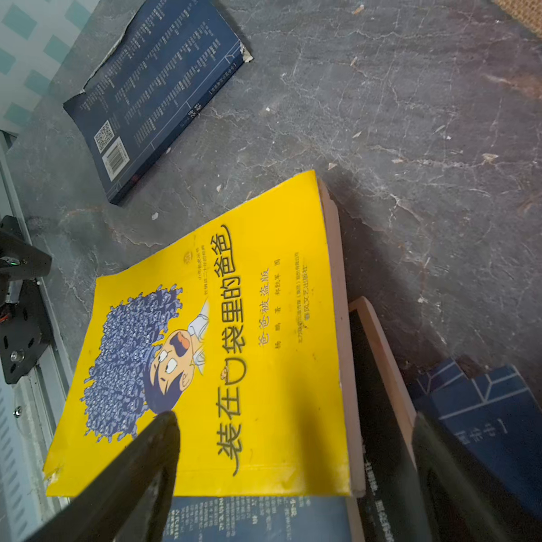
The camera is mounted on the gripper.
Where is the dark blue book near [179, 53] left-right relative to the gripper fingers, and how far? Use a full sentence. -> Laterally, the dark blue book near [179, 53] lies away from the gripper tips by 114 mm to the left.
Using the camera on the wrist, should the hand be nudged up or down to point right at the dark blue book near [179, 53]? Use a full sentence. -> From the wrist cam's viewpoint, getting the tool on the dark blue book near [179, 53] means going up.
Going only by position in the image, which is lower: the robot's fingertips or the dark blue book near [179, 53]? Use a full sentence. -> In the image, the robot's fingertips appear lower than the dark blue book near [179, 53].
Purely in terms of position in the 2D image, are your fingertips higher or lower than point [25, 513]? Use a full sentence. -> In the 2D image, the fingertips appear higher than point [25, 513].
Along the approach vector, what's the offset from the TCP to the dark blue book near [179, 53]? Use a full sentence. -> Counting only the direction the gripper points, the dark blue book near [179, 53] is ahead of the jaw tips by 273 mm.
